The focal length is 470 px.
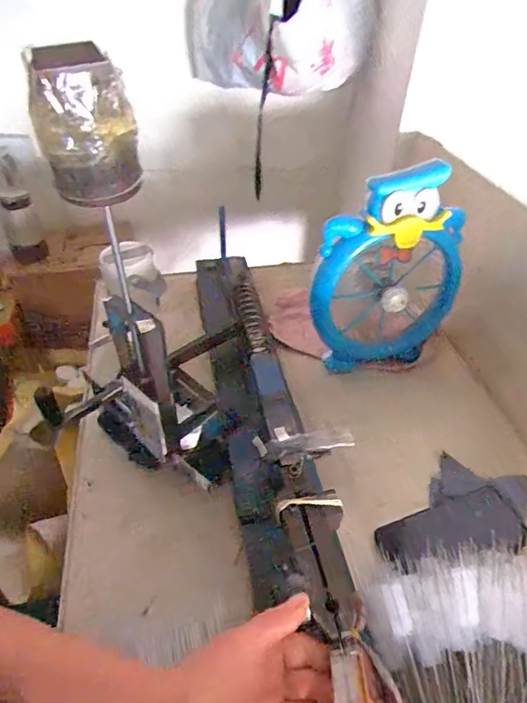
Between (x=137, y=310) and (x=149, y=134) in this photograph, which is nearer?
(x=137, y=310)

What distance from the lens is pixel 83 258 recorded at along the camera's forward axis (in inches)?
48.03

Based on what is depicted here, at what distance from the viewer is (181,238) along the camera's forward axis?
1471mm

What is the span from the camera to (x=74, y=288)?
128.2 centimetres

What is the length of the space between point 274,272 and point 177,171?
0.432 m

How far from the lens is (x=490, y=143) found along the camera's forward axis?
42.50 inches

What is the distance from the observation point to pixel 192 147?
1125mm

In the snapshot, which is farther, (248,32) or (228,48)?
(228,48)

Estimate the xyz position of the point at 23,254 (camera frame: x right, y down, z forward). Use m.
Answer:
(-0.626, -0.252, 1.214)

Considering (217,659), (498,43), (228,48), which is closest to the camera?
(217,659)

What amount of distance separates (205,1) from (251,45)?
119mm

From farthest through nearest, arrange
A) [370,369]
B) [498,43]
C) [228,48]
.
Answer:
[228,48] > [498,43] > [370,369]

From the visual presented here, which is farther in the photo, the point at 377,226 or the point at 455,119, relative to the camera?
the point at 455,119

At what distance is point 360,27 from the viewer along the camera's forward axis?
0.881 meters

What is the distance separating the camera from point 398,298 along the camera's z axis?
2.194 feet

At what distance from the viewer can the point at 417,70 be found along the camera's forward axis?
813 mm

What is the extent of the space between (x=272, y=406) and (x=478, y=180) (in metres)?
0.538

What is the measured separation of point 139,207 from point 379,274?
855 mm

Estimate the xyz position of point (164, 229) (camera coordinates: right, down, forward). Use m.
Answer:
(-0.302, -0.372, 1.427)

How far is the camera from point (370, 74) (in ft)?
3.334

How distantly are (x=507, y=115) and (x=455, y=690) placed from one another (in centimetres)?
110.3

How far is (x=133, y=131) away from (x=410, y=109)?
29.53 inches

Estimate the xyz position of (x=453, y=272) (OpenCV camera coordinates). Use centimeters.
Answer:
(29.2, -12.2, 71.6)
